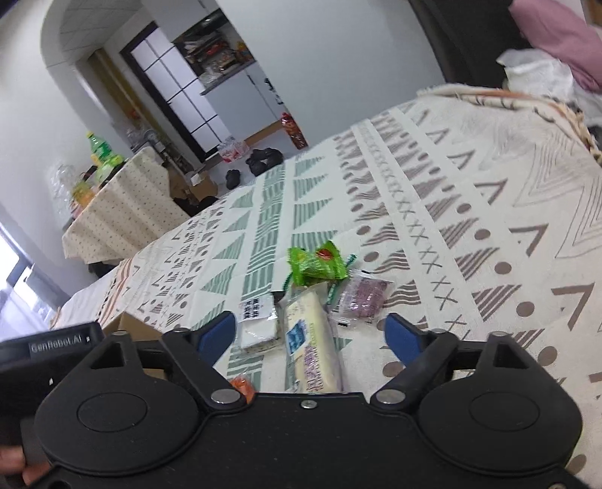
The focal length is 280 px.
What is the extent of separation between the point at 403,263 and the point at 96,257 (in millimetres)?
1080

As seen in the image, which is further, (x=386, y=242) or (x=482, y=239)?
(x=386, y=242)

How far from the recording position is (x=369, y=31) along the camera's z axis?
1.08 metres

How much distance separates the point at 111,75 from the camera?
217.9 centimetres

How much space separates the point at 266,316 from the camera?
0.940 feet

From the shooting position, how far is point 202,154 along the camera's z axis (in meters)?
3.17

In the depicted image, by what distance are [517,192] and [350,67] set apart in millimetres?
1332

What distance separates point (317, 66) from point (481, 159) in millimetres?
1275

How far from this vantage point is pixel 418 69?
1199 millimetres

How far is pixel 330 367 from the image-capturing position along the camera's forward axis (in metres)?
0.21

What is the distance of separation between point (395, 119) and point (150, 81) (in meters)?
3.26

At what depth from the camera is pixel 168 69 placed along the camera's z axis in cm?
239.5

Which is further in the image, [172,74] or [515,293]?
[172,74]

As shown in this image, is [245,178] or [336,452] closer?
[336,452]

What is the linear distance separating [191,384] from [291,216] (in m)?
0.40

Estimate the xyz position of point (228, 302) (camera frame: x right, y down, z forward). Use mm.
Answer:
(-112, 76, 376)

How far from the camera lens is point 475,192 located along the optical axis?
0.27 meters

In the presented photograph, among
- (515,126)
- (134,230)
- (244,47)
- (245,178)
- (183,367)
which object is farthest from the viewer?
(244,47)

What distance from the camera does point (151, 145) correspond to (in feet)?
8.58

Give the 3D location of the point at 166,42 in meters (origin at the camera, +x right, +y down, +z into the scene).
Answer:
(-1.557, -2.249, 2.161)

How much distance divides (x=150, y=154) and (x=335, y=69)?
1.00 metres

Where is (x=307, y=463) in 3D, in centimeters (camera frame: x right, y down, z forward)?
(0.0, 3.7, 3.8)

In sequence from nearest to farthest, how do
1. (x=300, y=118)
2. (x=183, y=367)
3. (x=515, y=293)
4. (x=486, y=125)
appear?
(x=183, y=367), (x=515, y=293), (x=486, y=125), (x=300, y=118)
